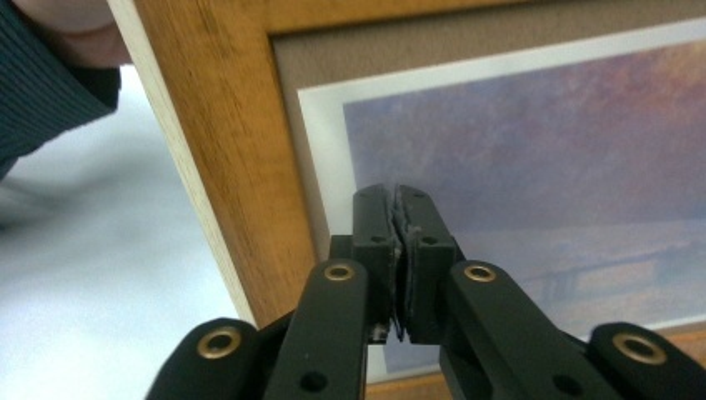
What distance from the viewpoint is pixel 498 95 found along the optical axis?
10.2 cm

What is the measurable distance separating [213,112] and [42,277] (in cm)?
23.4

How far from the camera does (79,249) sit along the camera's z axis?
0.245m

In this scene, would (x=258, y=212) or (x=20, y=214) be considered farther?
(x=20, y=214)

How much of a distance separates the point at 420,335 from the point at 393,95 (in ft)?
0.203

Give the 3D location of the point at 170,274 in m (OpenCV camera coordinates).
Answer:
(-0.116, 0.048, 0.230)

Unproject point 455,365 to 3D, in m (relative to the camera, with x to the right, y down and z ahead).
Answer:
(0.020, 0.032, 0.070)

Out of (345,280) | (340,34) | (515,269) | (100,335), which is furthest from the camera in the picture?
(100,335)

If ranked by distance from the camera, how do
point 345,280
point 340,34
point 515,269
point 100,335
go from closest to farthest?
point 345,280, point 340,34, point 515,269, point 100,335

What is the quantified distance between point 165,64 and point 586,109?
0.116 m

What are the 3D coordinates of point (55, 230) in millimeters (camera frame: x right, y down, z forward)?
(-211, 22, 255)

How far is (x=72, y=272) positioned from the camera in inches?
9.24

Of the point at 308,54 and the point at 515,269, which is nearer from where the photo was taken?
the point at 308,54

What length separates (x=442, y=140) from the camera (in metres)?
0.100

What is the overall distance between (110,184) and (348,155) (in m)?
0.263

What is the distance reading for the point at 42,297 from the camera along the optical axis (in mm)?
226

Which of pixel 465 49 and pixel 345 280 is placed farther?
pixel 465 49

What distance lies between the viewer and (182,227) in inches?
9.86

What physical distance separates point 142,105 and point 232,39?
11.89 inches

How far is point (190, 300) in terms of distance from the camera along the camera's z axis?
21.9 centimetres

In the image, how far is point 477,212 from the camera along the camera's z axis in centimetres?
10.3

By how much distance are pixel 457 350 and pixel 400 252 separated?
2.4cm

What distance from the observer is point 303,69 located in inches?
3.62
